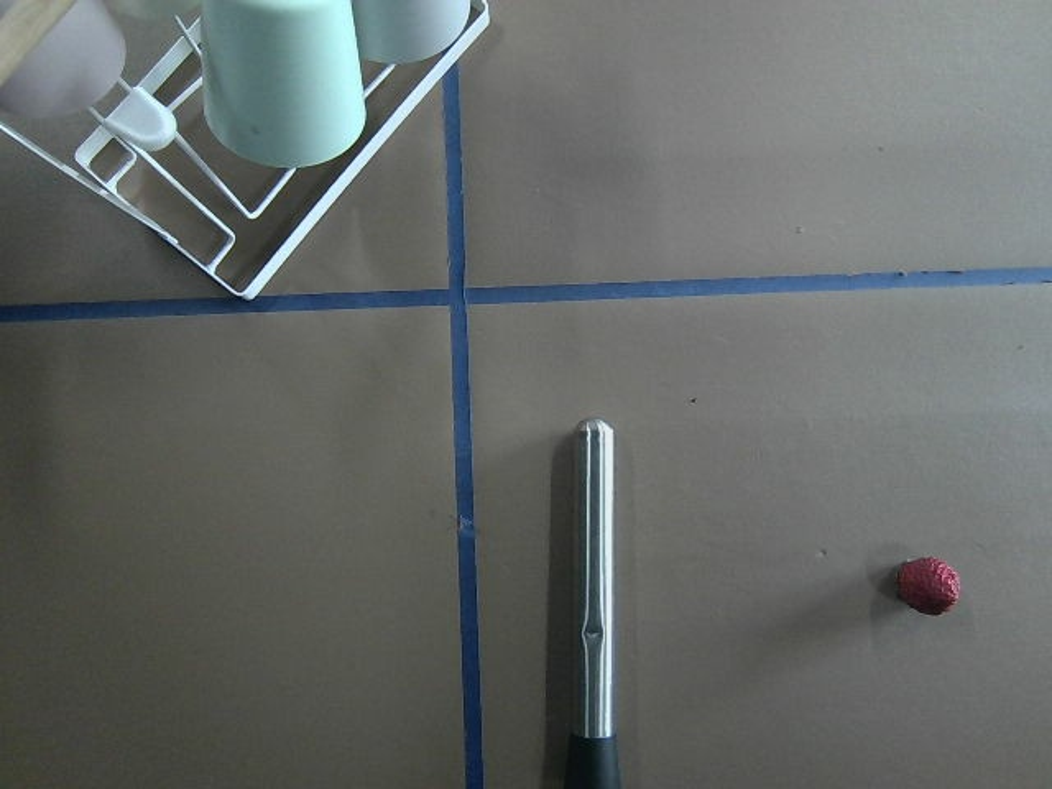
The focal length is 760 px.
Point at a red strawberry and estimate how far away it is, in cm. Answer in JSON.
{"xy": [929, 584], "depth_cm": 41.7}
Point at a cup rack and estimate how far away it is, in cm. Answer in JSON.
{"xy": [235, 214], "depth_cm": 45.0}
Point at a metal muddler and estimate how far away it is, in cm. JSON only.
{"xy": [594, 740], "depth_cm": 41.0}
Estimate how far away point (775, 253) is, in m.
0.456
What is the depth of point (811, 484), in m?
0.445
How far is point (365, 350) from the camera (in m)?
0.447
